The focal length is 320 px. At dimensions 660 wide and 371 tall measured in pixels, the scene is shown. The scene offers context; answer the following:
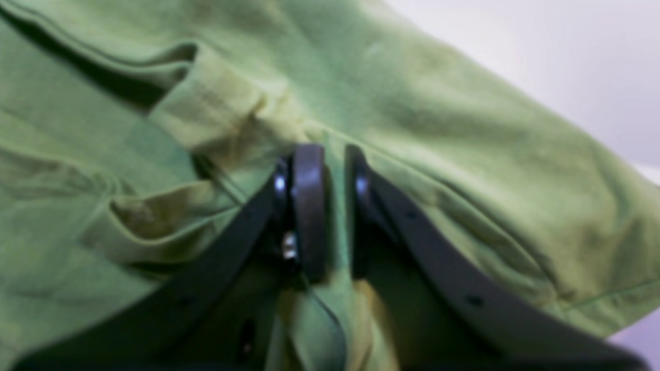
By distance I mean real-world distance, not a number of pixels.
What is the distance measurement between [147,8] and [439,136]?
0.355 ft

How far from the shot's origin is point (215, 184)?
10.9cm

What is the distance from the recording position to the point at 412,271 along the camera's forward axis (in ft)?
0.23

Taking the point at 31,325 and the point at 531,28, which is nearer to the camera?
the point at 31,325

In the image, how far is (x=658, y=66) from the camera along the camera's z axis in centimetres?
14.8

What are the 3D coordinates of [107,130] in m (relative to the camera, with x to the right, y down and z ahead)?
(-0.074, -0.018, 0.106)

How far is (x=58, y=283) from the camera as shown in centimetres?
10.4

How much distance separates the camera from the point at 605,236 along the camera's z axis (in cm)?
12.5

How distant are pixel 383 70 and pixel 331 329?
0.09 m

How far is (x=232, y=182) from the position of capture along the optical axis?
0.11m

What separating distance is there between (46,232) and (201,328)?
88 millimetres

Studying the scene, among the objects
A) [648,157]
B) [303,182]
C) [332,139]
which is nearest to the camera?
[303,182]

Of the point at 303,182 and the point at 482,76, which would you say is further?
the point at 482,76

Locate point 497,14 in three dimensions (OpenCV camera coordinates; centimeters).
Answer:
(6.9, -7.1, 13.0)

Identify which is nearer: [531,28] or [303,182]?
[303,182]

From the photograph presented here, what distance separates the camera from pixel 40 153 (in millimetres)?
101

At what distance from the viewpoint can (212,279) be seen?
0.06 meters

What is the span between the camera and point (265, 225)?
8.0 cm

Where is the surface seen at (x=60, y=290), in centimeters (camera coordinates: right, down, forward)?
(-9.1, 3.5, 10.5)

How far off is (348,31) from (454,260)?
84 mm

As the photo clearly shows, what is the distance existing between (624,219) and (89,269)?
0.660 ft

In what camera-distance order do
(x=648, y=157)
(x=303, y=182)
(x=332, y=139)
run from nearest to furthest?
1. (x=303, y=182)
2. (x=332, y=139)
3. (x=648, y=157)

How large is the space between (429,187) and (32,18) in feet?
0.45
